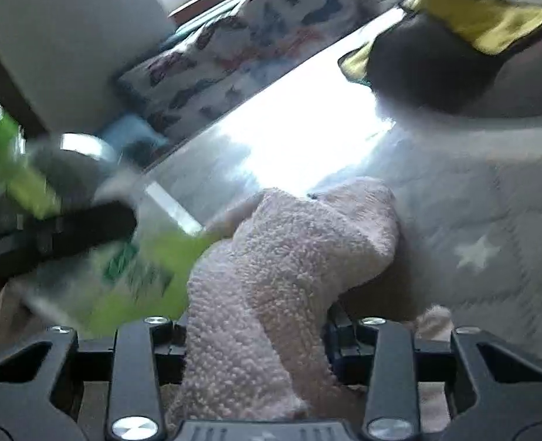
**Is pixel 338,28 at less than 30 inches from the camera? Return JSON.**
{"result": false}

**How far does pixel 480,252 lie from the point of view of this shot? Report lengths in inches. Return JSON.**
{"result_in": 7.9}

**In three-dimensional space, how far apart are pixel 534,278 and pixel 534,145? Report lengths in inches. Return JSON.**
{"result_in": 4.3}

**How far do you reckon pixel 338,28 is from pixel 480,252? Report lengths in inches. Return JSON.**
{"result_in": 70.0}

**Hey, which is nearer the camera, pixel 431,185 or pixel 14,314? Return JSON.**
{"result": "pixel 431,185"}

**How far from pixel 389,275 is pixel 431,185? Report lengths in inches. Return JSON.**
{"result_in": 2.9}

